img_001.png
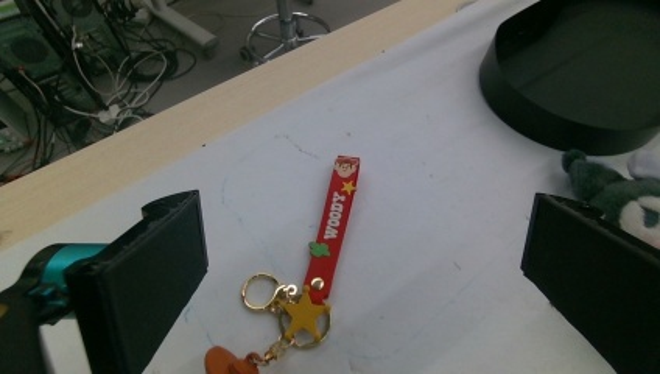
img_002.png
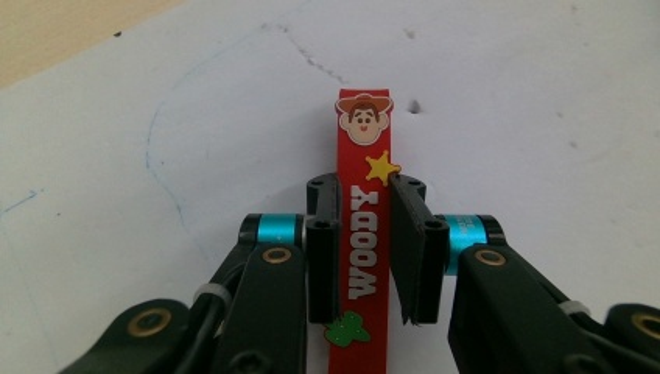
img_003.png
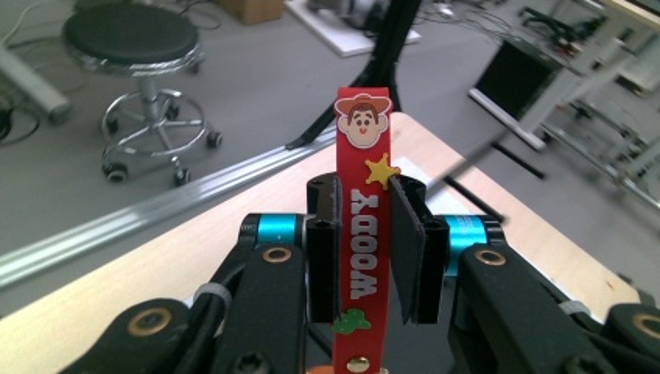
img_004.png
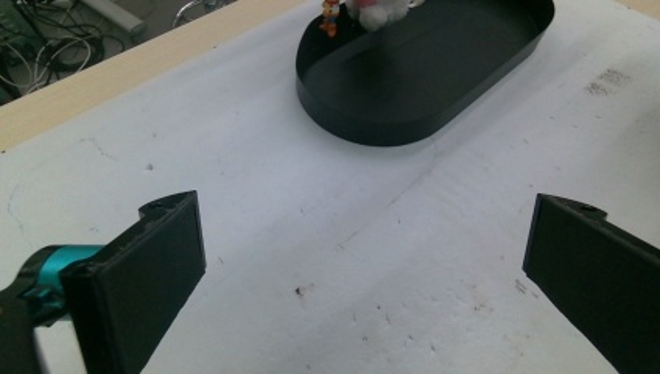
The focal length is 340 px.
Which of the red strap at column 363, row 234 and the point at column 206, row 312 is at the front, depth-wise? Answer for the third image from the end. the point at column 206, row 312
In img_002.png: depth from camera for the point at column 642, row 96 about 12.9cm
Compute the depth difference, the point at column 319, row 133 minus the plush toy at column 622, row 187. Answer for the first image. about 8.6cm
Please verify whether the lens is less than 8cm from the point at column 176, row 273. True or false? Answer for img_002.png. false
